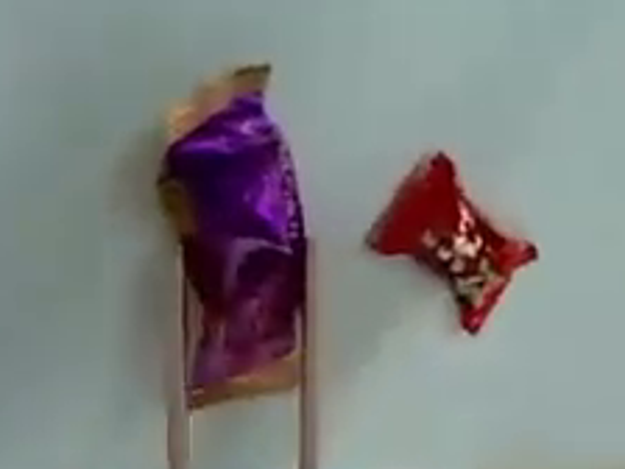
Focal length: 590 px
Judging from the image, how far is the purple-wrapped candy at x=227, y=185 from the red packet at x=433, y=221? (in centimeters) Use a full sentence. The real-world distance between the purple-wrapped candy at x=227, y=185 and the red packet at x=433, y=221 is approximately 5.8 cm.
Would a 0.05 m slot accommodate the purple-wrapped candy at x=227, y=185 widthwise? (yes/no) Yes.
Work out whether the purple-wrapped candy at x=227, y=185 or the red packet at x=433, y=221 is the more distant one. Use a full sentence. In this photo, of the purple-wrapped candy at x=227, y=185 and the red packet at x=433, y=221, the more distant one is the red packet.
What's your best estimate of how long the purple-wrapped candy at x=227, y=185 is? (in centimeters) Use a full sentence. End to end, the purple-wrapped candy at x=227, y=185 spans about 7.7 cm.
